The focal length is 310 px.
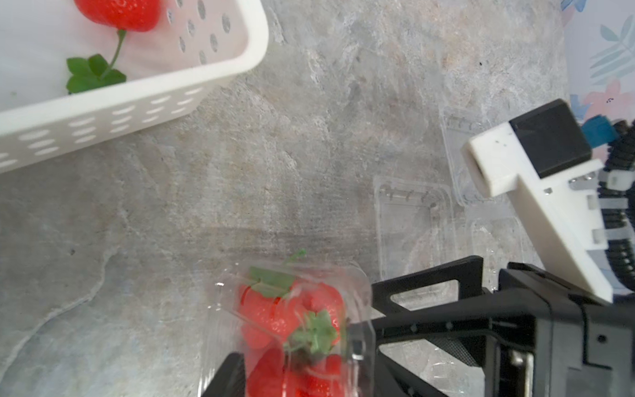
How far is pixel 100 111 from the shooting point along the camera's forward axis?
0.091m

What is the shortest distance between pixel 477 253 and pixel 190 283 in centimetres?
30.5

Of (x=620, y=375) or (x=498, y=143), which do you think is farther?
(x=498, y=143)

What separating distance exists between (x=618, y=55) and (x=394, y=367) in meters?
0.711

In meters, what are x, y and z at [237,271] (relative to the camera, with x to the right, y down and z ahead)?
(-0.051, 0.043, 0.193)

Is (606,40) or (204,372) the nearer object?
(204,372)

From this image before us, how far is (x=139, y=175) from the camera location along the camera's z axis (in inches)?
6.48

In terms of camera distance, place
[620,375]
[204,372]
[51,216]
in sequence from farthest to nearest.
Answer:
[204,372] → [51,216] → [620,375]

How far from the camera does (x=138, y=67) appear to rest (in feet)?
0.549

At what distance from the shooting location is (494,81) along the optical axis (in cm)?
40.9

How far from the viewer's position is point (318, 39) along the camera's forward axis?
0.805 feet

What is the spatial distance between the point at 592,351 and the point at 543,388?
2.1 cm

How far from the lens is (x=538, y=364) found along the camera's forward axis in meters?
0.114

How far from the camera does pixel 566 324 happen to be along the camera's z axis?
0.113 m

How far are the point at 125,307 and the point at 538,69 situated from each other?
61.4 cm

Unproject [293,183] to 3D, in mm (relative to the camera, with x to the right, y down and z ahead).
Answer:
(-18, -10, 221)

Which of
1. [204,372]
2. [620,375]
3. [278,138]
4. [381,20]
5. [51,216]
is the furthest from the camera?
[381,20]

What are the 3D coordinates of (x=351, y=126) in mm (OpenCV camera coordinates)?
(28, -57, 258)

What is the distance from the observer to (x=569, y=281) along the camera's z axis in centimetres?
15.6

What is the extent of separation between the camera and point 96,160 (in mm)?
154

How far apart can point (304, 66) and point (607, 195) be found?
0.193 metres

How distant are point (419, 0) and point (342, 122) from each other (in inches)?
7.16

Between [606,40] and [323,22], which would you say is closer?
[323,22]
